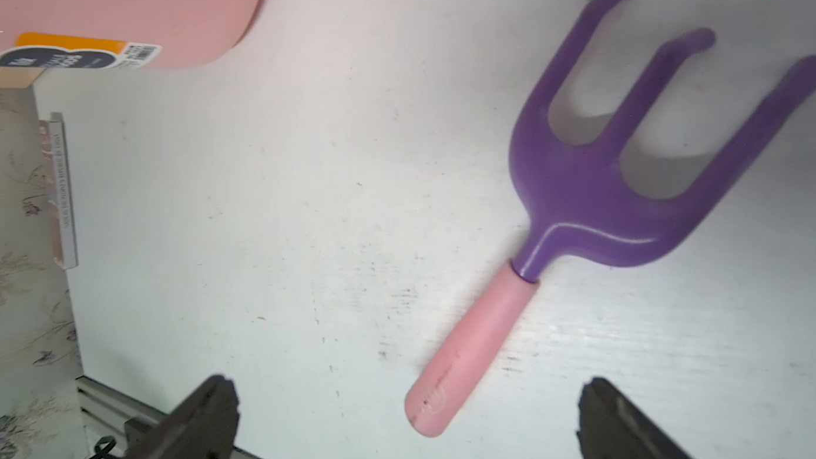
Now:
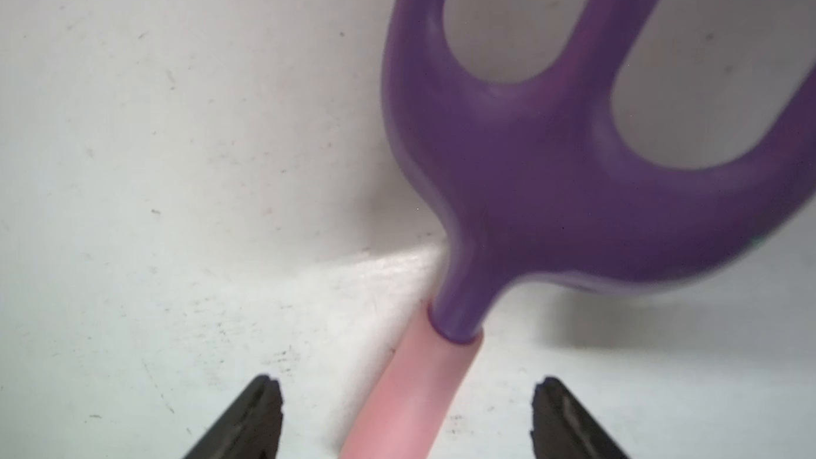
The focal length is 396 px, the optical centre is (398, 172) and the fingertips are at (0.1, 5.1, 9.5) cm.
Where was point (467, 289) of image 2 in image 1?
[537, 251]
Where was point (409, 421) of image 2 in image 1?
[488, 327]
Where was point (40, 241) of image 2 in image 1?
[279, 190]
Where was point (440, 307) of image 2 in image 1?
[519, 260]
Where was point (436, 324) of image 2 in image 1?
[515, 270]
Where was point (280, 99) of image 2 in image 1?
[453, 135]
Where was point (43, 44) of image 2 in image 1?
[332, 84]
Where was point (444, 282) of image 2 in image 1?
[523, 246]
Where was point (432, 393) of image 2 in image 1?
[505, 311]
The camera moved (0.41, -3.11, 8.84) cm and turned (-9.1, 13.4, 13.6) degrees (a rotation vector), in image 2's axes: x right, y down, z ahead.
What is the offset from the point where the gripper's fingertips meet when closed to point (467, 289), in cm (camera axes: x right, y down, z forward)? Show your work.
Same point in image 1: (537, 251)
Lens distortion: small
Corrected for the turn = (537, 251) rotated by (9.1, -13.4, -13.6) degrees = (445, 163)
Disparity in y = 163 - 289 = -126 px
Pixels from centre = 163 - 172 = -9 px
Depth = (focal length · move down - pixels from centre · move ahead) / disparity = (396 · (-3.11) - (-9) · 8.84) / (-126) = (-1231.56 - (-79.56)) / (-126) = -1152 / (-126) = 9.1 cm
Right of the camera ≈ 1.6 cm
Down from the camera ≈ 2.5 cm
From the fingertips = (right, down, depth) - fingertips = (1.6, 2.5, 9.1) - (0.1, 5.1, 9.5) = (1.5, -2.6, -0.4) cm
Would the fingertips close on that exact spot? no
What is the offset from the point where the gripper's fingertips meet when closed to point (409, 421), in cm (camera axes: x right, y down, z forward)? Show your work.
Same point in image 1: (488, 327)
Lens distortion: small
Corrected for the turn = (488, 327) rotated by (9.1, -13.4, -13.6) degrees = (417, 242)
Disparity in y = 242 - 421 = -179 px
Pixels from centre = 242 - 172 = 70 px
Depth = (focal length · move down - pixels from centre · move ahead) / disparity = (396 · (-3.11) - 70 · 8.84) / (-179) = (-1231.56 - 618.8) / (-179) = -1850.36 / (-179) = 10.3 cm
Right of the camera ≈ 0.3 cm
Down from the camera ≈ 6.0 cm
From the fingertips = (right, down, depth) - fingertips = (0.3, 6.0, 10.3) - (0.1, 5.1, 9.5) = (0.2, 0.9, 0.8) cm
Would the fingertips close on that exact spot? maybe
